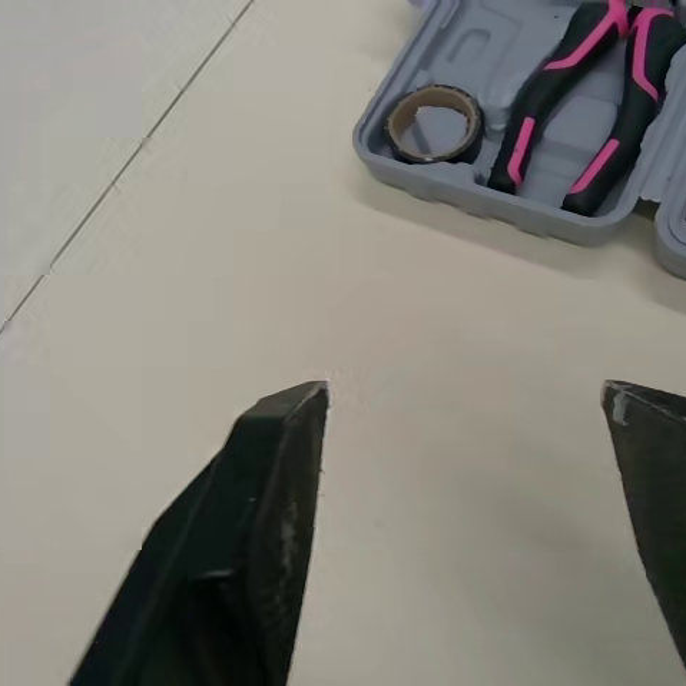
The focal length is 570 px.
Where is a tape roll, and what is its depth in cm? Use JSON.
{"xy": [431, 96], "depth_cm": 24.4}
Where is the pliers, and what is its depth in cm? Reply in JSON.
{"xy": [596, 29], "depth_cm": 23.1}
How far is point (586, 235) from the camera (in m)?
0.21
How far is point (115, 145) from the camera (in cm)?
31.2
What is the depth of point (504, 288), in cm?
22.8
